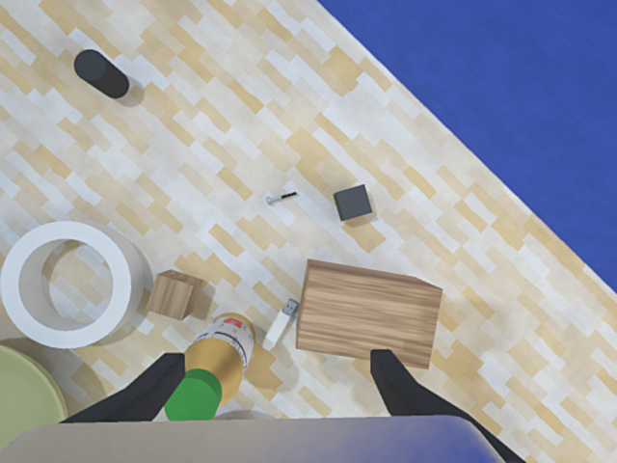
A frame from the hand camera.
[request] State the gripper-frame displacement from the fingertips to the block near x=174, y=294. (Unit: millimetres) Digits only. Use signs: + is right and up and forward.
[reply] [-92, 0, 129]
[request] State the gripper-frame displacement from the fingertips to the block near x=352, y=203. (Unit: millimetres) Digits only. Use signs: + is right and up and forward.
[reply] [53, 74, 137]
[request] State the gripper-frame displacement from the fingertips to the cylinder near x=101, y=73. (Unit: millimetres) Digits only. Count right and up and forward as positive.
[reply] [-143, 173, 126]
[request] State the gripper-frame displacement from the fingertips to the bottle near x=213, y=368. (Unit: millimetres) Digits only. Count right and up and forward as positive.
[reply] [-44, -31, 62]
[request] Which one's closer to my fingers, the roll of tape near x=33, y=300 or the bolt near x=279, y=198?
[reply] bolt
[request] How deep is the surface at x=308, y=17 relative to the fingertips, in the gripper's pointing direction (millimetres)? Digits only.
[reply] 167
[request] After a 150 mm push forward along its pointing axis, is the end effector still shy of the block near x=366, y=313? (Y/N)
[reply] N
